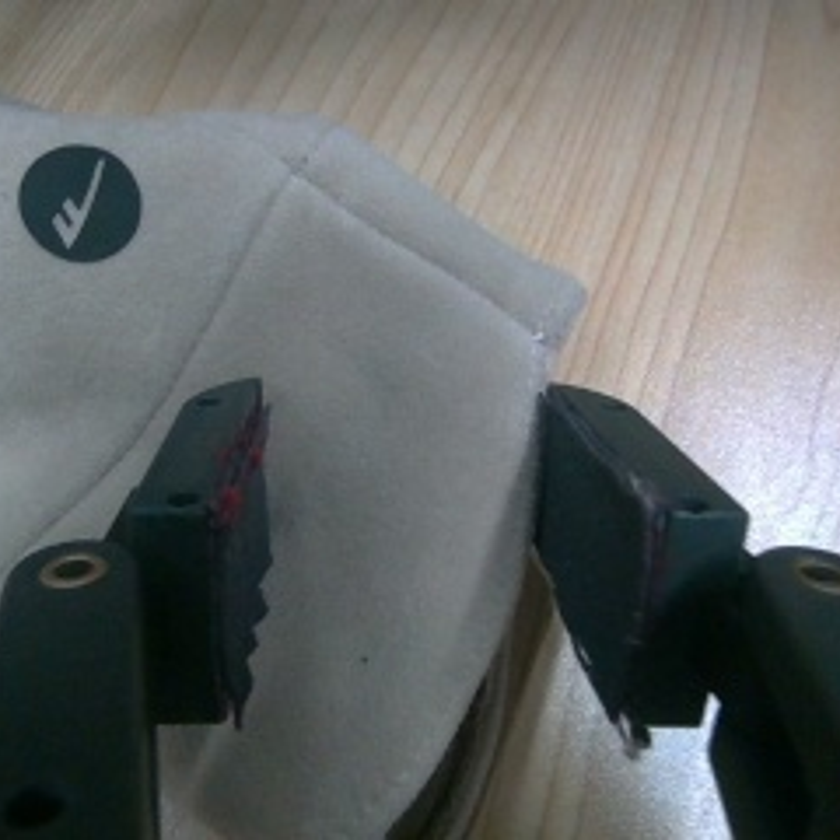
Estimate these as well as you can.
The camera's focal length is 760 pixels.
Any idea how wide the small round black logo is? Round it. 2 centimetres
